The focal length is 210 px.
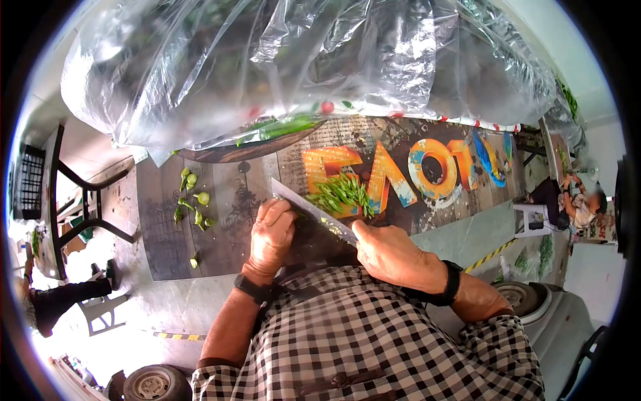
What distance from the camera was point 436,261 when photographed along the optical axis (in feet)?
0.78

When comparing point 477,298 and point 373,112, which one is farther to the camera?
point 373,112

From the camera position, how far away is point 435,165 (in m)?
0.42

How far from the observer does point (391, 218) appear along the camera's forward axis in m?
0.40

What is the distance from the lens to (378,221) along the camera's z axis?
0.39 meters

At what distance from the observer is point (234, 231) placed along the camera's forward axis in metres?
0.36

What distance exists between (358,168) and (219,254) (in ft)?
1.03

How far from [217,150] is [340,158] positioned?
24.3cm

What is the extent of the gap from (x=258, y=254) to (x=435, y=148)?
447mm

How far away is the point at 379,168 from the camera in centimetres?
39.8

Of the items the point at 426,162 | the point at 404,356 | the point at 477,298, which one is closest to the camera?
the point at 404,356

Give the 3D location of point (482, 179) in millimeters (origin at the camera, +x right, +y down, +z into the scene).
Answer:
(467, -79, 450)

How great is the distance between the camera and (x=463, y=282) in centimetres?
21.9

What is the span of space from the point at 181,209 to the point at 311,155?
280 mm

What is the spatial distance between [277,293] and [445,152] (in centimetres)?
49.9

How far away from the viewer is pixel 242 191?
1.184ft

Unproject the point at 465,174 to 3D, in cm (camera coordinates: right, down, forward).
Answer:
(38.5, -8.7, 43.8)

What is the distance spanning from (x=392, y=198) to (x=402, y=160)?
8.6cm

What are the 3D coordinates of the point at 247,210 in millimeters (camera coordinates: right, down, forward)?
(-131, 7, 360)

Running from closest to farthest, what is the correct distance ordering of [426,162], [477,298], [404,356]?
1. [404,356]
2. [477,298]
3. [426,162]

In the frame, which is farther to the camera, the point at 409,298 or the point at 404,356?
the point at 409,298

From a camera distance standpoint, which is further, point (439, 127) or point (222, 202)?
point (439, 127)

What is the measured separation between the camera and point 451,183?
42.6 centimetres
